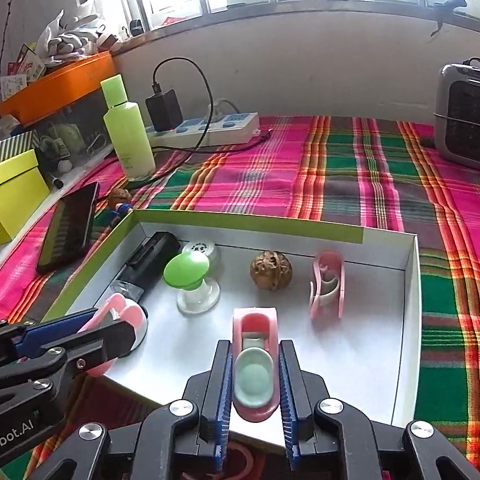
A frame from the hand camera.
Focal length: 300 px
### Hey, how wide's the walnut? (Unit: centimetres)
approx. 2.9cm

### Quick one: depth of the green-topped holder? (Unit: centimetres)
approx. 19.5cm

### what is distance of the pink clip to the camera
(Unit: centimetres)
approx. 19.0cm

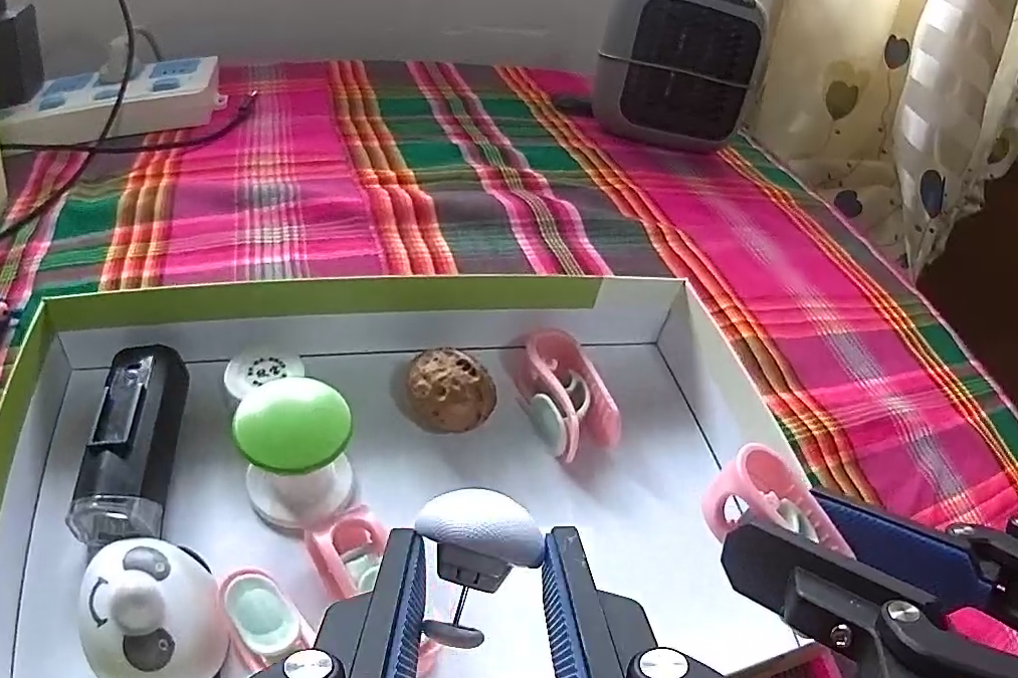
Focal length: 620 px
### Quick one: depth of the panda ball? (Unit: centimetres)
approx. 12.6cm

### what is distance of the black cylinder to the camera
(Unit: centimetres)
approx. 15.7cm

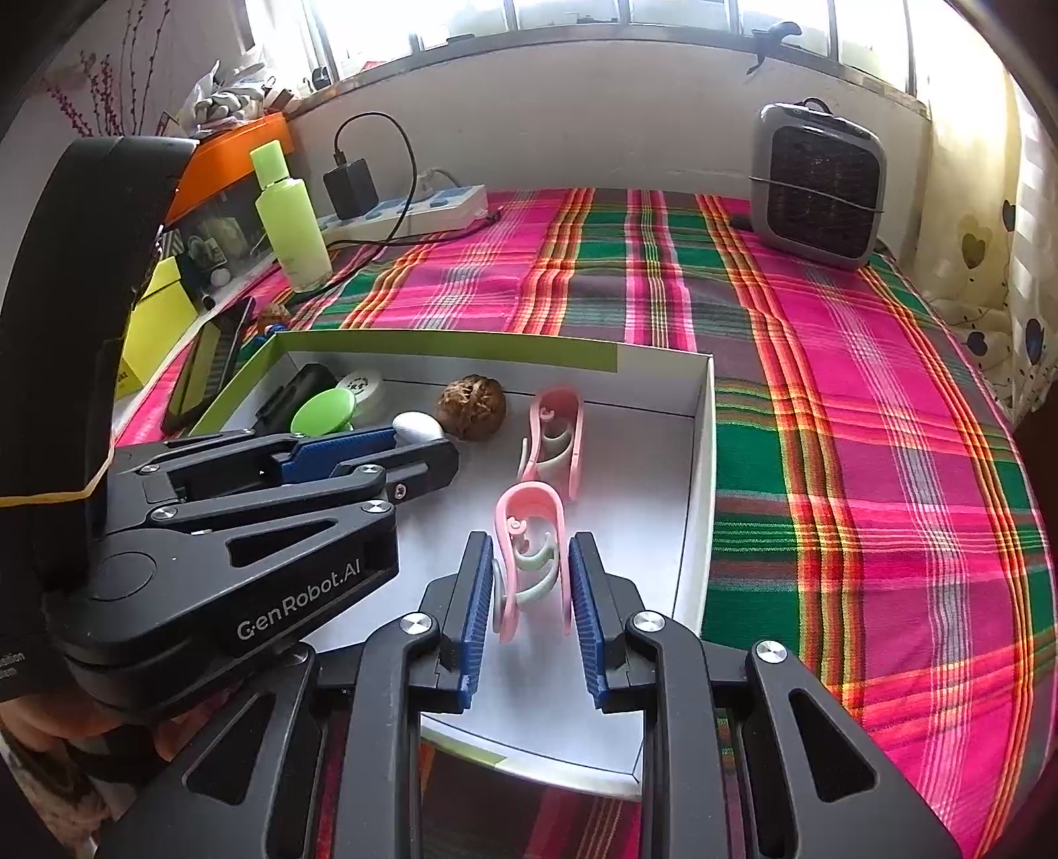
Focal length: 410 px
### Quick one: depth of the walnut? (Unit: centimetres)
approx. 16.1cm

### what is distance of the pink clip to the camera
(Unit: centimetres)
approx. 11.8cm

